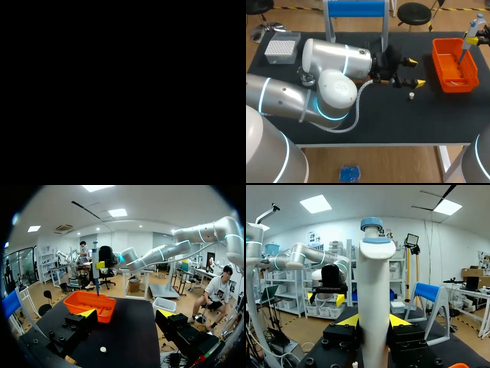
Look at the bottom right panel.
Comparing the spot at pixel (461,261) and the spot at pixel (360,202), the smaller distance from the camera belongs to the spot at pixel (360,202).
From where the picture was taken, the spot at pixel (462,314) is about 1.91m away.
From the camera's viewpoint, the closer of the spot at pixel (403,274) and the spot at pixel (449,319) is the spot at pixel (449,319).
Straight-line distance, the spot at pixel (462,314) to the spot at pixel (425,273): 1.55m.
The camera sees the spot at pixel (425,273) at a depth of 2.60m.
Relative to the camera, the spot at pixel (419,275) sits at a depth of 2.61m.
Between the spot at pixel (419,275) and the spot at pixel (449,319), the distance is 1.41m.
